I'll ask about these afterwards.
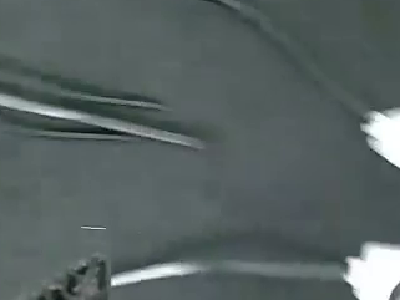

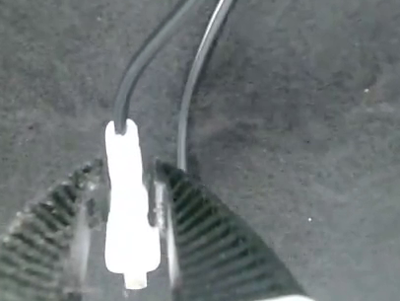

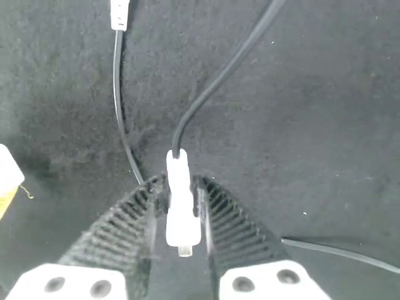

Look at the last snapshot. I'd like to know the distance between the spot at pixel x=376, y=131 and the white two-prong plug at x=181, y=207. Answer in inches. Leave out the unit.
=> 6.1
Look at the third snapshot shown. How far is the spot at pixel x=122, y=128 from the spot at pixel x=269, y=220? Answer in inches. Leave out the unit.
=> 5.2
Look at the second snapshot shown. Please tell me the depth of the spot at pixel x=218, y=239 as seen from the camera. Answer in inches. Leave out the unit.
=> 3.9
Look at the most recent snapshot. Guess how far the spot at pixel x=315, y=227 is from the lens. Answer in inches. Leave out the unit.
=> 8.7
